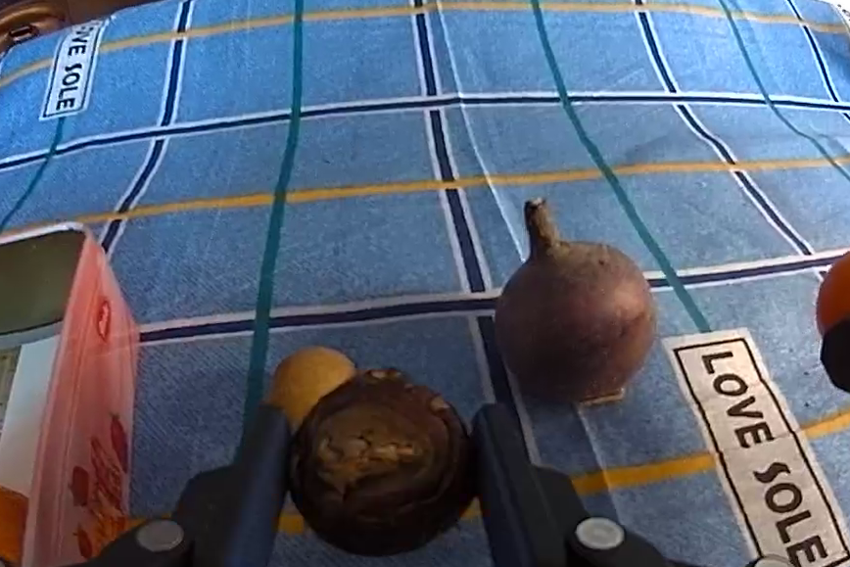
**Question:** The dark brown fruit at (383,455) is fixed in place. Closer to the camera or farther from it: which way does the small yellow fruit at (311,371) have to go to reach it?
A. farther
B. closer
**Answer:** B. closer

**Question:** Does the dark brown fruit at (383,455) measure wider than 2 cm?
A. No
B. Yes
**Answer:** B. Yes

